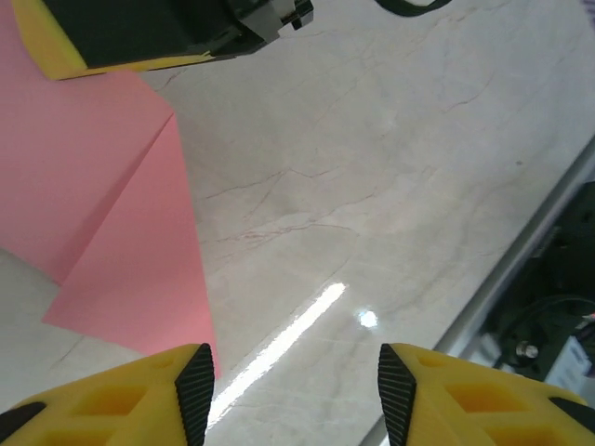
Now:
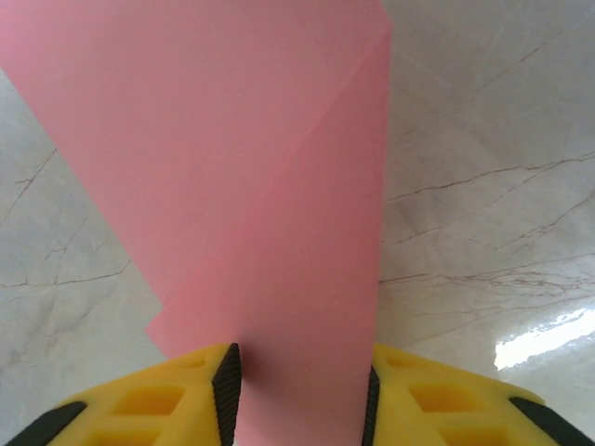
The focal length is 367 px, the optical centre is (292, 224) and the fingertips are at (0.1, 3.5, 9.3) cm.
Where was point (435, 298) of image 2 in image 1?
[212, 252]
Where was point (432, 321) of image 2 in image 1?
[213, 263]
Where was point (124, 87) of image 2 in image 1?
out of view
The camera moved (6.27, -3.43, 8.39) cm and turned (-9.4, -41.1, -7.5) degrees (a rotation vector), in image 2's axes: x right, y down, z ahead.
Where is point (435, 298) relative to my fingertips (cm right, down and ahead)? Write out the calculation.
Same point in image 1: (212, 252)
Lens distortion: small
With the camera's turn undone = (212, 252) rotated by (9.4, 41.1, 7.5) degrees = (495, 196)
Disparity in y = 196 − 298 = -102 px
Pixels from centre = 196 − 224 = -28 px
Depth = (focal length × move down − pixels from centre × move ahead) / disparity = (367 × (-3.43) − (-28) × 8.39) / (-102) = (-1258.81 − (-234.92)) / (-102) = -1023.89 / (-102) = 10.0 cm
Right of the camera = (x − centre x) × depth / focal length = (435 − 292) × 10.0 / 367 = 3.9 cm
Down from the camera = (y − centre y) × depth / focal length = (298 − 224) × 10.0 / 367 = 2.0 cm
From the fingertips = (right, down, depth) − fingertips = (3.9, 2.0, 10.0) − (0.1, 3.5, 9.3) = (3.8, -1.5, 0.7) cm
Between the fingers? maybe
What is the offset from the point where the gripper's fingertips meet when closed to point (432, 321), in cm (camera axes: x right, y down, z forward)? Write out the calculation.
Same point in image 1: (213, 263)
Lens distortion: small
With the camera's turn undone = (213, 263) rotated by (9.4, 41.1, 7.5) degrees = (494, 208)
Disparity in y = 208 − 321 = -113 px
Pixels from centre = 208 − 224 = -16 px
Depth = (focal length × move down − pixels from centre × move ahead) / disparity = (367 × (-3.43) − (-16) × 8.39) / (-113) = (-1258.81 − (-134.24)) / (-113) = -1124.57 / (-113) = 10.0 cm
Right of the camera = (x − centre x) × depth / focal length = (432 − 292) × 10.0 / 367 = 3.8 cm
Down from the camera = (y − centre y) × depth / focal length = (321 − 224) × 10.0 / 367 = 2.6 cm
From the fingertips = (right, down, depth) − fingertips = (3.8, 2.6, 10.0) − (0.1, 3.5, 9.3) = (3.7, -0.9, 0.7) cm
Between the fingers? maybe
